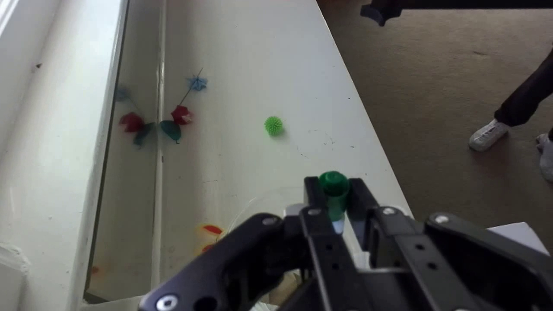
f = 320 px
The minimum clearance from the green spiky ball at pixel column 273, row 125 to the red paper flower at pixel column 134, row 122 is 10 inches.
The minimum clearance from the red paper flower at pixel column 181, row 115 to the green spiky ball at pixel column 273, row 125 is 6 inches.
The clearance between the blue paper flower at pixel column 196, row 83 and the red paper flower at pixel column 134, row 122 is 5 inches.
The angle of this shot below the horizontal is 56°.
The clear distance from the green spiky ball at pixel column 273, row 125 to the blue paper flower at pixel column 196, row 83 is 8 inches.
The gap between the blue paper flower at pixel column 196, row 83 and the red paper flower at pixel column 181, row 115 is 3 inches.
